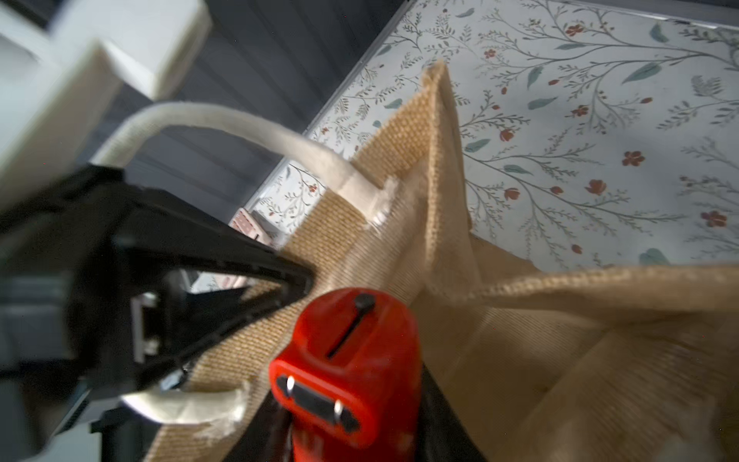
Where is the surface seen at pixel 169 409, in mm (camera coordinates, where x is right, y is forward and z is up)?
(-78, 106, -70)

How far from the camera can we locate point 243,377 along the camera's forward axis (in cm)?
12.8

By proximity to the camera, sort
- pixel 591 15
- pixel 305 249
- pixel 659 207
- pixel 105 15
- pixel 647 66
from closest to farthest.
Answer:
pixel 105 15 → pixel 305 249 → pixel 659 207 → pixel 647 66 → pixel 591 15

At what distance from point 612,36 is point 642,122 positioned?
0.114 m

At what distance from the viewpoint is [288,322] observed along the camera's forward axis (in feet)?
0.429

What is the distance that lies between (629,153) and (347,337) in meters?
0.349

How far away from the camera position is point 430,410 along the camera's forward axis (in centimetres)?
6.9

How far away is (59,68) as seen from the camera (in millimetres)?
64

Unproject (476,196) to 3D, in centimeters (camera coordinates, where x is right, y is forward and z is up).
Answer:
(14.4, 31.7, 3.6)

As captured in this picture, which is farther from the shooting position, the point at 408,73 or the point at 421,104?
the point at 408,73

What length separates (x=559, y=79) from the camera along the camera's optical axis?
0.313 meters

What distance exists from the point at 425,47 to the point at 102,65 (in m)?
0.462

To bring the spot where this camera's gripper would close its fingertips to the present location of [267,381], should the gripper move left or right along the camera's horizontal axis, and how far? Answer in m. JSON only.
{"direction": "left", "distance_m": 0.047}

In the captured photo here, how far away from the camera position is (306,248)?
0.419 ft

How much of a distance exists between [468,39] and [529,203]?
0.262 metres

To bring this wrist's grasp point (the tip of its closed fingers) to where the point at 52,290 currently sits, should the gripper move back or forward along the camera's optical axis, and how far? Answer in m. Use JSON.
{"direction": "back", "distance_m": 0.035}

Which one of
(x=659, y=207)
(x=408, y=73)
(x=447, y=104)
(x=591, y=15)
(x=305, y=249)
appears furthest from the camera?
(x=408, y=73)

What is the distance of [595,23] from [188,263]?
47.8 centimetres

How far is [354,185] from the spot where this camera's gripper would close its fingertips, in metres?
0.073

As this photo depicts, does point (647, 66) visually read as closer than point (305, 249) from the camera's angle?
No

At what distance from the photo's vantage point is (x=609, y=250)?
0.807 ft

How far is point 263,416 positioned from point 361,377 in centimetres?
2.9

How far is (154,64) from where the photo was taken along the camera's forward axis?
0.069 metres

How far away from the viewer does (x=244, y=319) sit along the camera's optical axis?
0.120 m

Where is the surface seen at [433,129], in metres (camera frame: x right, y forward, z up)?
(0.028, 0.100, 0.035)

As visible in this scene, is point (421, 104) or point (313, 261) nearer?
point (421, 104)

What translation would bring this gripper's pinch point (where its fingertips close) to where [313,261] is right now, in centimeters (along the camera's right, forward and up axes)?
(-2.4, 3.4, 3.5)
